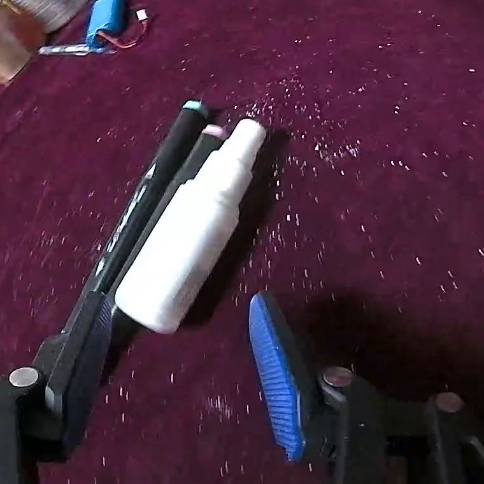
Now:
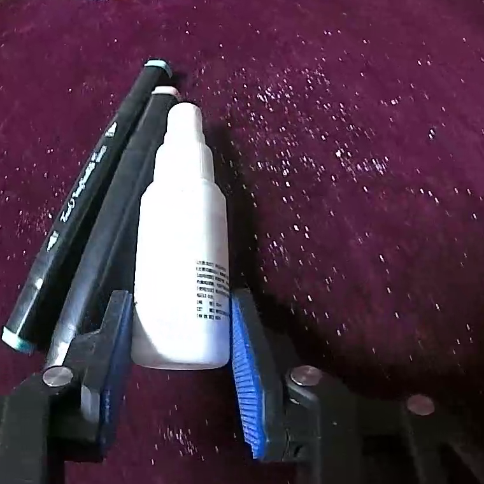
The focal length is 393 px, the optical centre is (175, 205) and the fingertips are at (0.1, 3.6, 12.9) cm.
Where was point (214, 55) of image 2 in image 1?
[207, 85]
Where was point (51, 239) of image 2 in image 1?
[99, 266]
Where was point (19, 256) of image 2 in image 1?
[79, 284]
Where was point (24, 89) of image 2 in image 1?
[59, 143]
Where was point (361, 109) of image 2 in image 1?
[332, 104]
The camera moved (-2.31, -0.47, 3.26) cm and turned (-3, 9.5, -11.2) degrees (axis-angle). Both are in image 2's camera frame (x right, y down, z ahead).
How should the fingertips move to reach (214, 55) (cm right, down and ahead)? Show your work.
In image 1: (207, 85)
Lens distortion: small
With the camera's turn undone = (207, 85) rotated by (3, -9.5, 11.2) degrees = (167, 65)
Shift in x = 167 - 214 = -47 px
Pixels from centre = 167 - 175 = -8 px
Depth = (focal length * move right - pixels from centre * move ahead) / shift = (393 * (-2.31) - (-8) * 3.26) / (-47) = (-907.83 - (-26.08)) / (-47) = -881.75 / (-47) = 18.8 cm
Right of the camera ~ 2.0 cm
Down from the camera ~ -7.6 cm
From the fingertips = (right, down, depth) - fingertips = (2.0, -7.6, 18.8) - (0.1, 3.6, 12.9) = (1.9, -11.2, 5.9) cm
Between the fingers? no
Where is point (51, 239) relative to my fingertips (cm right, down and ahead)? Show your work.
In image 1: (99, 266)
Lens distortion: too large to triangulate
Estimated depth ~ 15.0 cm
Right of the camera ~ -4.9 cm
Down from the camera ~ 1.3 cm
From the fingertips = (right, down, depth) - fingertips = (-4.9, 1.3, 15.0) - (0.1, 3.6, 12.9) = (-5.0, -2.3, 2.1) cm
Between the fingers? no
